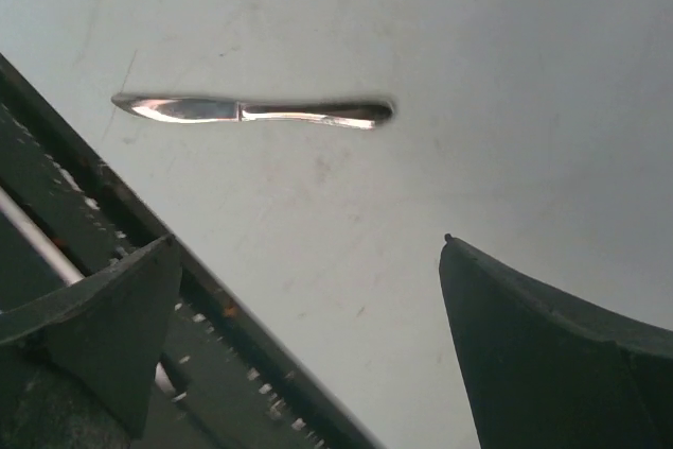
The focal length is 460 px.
**Question:** how far till the fingertips are even with the knife near column 360, row 114
(in centimeters)
**Answer:** 13.8cm

**Question:** Verify: TCP axis passes within 3.1cm of the knife near column 360, row 114. Yes or no?
**Answer:** No

